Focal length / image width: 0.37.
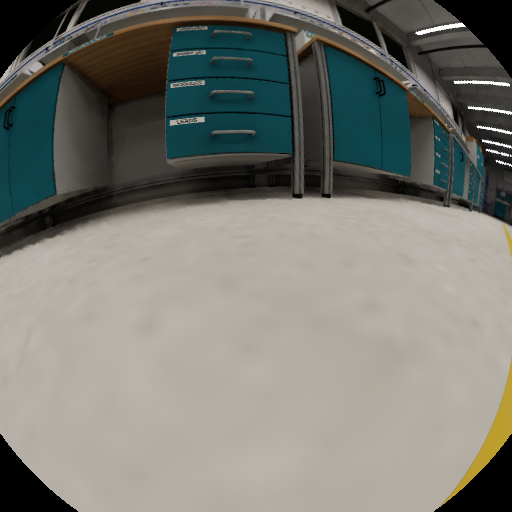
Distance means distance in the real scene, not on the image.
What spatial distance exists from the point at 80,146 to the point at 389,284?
121.0cm

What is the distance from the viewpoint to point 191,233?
12.80 inches

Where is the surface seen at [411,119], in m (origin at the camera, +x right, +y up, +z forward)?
(1.425, 1.251, 0.959)

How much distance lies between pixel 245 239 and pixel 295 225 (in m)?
0.117

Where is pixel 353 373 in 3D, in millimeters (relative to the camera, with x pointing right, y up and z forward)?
(54, -66, 80)

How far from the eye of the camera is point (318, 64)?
48.6 cm

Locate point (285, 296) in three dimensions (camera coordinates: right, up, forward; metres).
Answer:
(0.025, -0.034, 0.152)

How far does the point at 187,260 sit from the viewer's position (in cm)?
22.2

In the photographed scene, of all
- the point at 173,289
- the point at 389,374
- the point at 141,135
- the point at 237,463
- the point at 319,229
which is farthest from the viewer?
the point at 141,135

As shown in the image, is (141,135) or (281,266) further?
(141,135)

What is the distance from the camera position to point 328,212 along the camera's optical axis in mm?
466

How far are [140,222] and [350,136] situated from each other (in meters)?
0.913

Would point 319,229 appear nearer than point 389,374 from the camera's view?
No

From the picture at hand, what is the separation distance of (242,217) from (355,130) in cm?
74.7

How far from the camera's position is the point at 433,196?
2.159 metres

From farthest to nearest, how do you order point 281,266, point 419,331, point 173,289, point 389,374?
point 281,266, point 173,289, point 419,331, point 389,374

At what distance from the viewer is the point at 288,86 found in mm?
516

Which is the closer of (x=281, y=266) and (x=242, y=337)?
(x=242, y=337)

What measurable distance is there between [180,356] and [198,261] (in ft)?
0.443

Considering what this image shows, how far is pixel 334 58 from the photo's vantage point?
1.547ft

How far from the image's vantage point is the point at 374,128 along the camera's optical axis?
67.4cm

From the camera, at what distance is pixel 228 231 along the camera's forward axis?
32.5cm

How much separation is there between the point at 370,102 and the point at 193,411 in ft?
3.931
